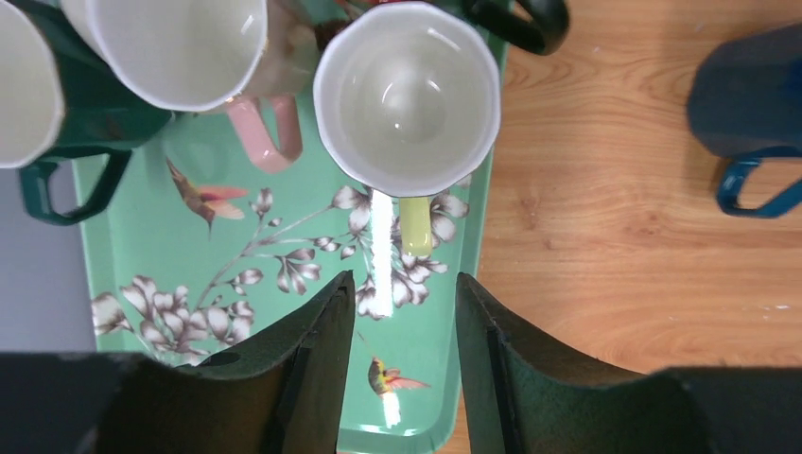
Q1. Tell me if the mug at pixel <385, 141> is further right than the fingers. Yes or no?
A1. No.

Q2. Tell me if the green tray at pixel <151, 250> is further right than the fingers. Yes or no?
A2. No.

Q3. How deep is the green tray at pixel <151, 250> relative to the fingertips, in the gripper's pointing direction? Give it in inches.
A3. Still 4.5 inches.

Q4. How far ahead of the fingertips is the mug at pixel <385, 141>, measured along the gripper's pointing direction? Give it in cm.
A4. That'd be 8.7 centimetres.

